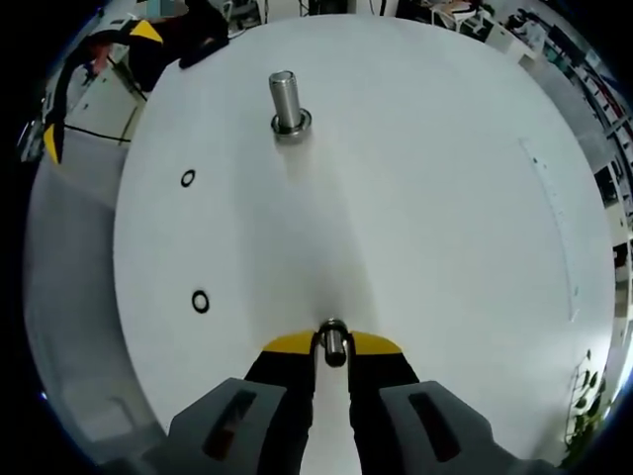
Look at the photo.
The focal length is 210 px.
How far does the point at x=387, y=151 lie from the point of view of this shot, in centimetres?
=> It's roughly 16.6 cm from the lens.
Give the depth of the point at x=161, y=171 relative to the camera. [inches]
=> Looks like 6.7 in.
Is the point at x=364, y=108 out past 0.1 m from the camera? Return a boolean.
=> true
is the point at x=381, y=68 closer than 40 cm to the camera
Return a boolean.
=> true
